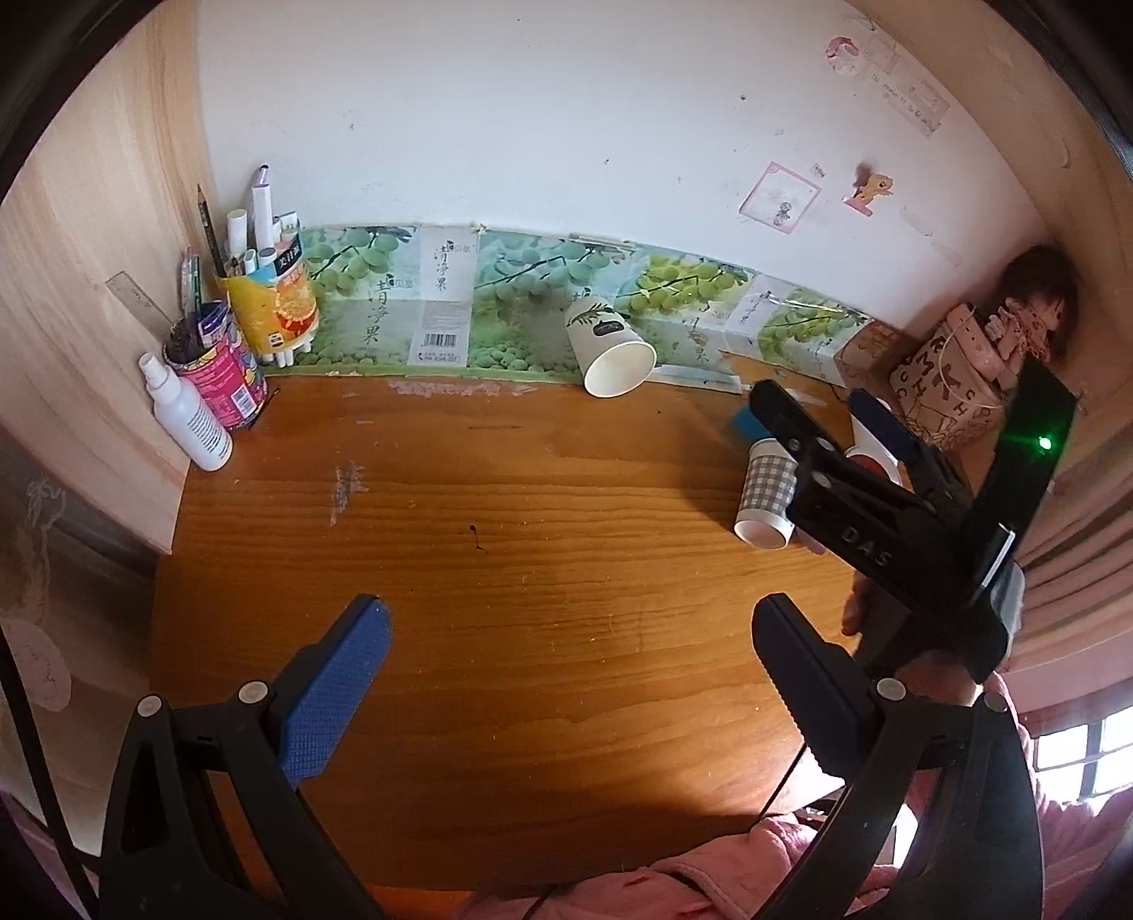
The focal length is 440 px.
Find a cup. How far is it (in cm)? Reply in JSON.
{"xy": [611, 352], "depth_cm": 37.3}
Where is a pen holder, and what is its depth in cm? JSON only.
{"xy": [273, 301], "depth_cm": 28.3}
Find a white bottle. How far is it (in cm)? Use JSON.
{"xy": [202, 451], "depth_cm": 27.2}
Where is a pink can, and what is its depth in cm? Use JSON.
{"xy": [226, 375], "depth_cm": 26.8}
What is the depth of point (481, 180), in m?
0.32
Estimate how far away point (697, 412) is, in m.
0.45
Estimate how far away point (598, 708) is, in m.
0.29
